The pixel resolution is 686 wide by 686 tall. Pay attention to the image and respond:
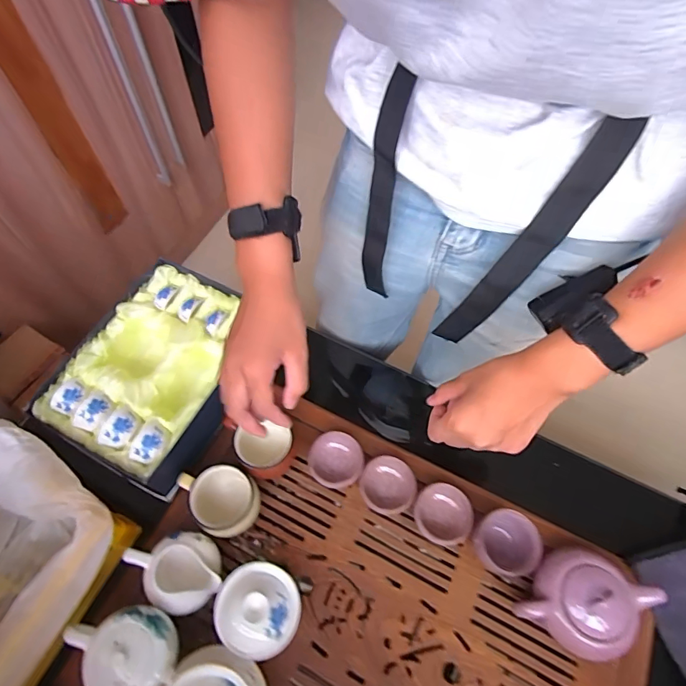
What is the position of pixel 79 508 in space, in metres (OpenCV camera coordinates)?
(-0.258, 0.162, 0.432)

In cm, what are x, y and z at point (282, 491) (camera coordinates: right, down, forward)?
(-7.4, 18.1, 53.9)

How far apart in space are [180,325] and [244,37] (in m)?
0.34

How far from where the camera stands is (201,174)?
1.26m

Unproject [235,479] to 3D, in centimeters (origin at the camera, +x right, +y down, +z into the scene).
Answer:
(-13.4, 17.0, 55.2)

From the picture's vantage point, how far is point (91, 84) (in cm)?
87.1

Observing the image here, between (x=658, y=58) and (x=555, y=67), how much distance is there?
0.124 feet

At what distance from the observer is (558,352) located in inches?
13.79

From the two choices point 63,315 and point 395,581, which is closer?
point 395,581

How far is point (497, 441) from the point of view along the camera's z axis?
0.38 metres

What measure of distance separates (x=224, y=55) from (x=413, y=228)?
22.8 cm

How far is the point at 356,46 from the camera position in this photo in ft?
1.28

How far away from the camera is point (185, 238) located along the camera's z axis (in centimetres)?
129.9

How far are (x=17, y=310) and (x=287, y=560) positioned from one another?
847 mm

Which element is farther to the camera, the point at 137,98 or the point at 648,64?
the point at 137,98

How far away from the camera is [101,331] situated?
566 mm

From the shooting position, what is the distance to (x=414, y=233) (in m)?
0.46

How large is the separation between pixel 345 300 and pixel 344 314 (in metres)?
0.03

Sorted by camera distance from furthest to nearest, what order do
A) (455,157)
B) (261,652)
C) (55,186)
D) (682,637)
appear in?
(55,186)
(682,637)
(261,652)
(455,157)

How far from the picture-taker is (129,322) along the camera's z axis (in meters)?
0.58

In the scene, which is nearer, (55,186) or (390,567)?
(390,567)

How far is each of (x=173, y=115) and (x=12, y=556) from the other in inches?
38.97

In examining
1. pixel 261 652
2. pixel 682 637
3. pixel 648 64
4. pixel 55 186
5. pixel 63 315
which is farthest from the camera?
pixel 63 315
